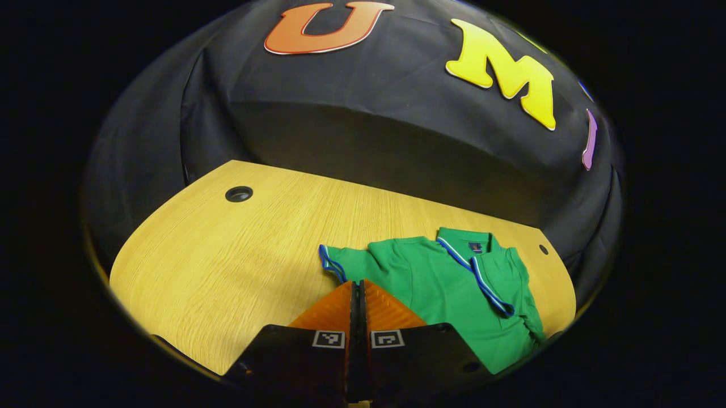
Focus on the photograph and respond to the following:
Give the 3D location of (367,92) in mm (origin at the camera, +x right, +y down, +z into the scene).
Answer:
(10, -224, 253)

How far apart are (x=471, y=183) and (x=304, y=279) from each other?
15.16 inches

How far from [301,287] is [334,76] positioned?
0.36 meters

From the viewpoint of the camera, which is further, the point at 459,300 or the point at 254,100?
the point at 254,100

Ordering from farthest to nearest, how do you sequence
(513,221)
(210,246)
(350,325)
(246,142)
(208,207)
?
(513,221) → (246,142) → (208,207) → (210,246) → (350,325)

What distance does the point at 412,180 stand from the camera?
1.200 ft

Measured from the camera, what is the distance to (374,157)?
13.23 inches

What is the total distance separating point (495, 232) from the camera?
0.35m

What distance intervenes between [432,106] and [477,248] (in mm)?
306

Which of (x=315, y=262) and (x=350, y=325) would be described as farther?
(x=315, y=262)

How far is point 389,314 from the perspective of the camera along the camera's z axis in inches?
3.59

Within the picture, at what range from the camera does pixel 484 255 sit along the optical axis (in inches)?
9.79

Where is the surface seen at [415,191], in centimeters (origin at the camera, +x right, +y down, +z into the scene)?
(11.9, -3.8, 38.9)

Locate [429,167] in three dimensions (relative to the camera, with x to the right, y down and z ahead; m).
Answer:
(0.134, -0.089, 0.338)

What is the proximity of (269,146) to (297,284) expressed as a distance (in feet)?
1.04

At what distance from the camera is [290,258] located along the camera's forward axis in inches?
7.81

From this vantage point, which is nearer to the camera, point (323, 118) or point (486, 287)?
point (486, 287)

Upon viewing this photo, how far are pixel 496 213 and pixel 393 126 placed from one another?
39.7 cm

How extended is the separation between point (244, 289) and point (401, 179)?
346mm

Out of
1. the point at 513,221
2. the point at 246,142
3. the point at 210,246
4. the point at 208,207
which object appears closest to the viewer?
the point at 210,246

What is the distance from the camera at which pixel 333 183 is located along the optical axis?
1.201 feet

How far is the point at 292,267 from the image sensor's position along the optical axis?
0.19 meters

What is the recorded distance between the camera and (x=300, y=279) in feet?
0.58
